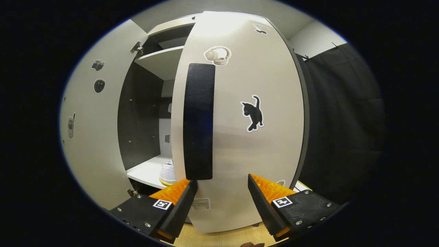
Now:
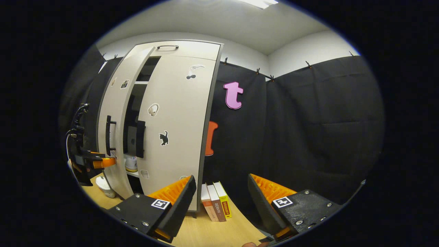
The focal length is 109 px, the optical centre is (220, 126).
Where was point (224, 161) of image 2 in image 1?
hidden
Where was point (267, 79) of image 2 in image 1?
[303, 59]
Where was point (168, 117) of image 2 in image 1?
[253, 71]
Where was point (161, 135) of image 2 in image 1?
[244, 106]
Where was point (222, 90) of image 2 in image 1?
hidden
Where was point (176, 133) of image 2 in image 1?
[274, 101]
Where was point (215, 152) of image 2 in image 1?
hidden
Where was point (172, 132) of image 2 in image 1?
[267, 99]
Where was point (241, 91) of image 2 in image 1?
hidden
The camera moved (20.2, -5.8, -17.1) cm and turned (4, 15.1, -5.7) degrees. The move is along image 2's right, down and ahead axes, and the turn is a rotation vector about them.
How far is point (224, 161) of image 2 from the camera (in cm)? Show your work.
In image 1: hidden, so can't triangulate
Depth: about 88.0 cm
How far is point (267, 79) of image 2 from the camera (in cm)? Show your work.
In image 1: (303, 59)
Lens distortion: too large to triangulate
Depth: about 115.0 cm
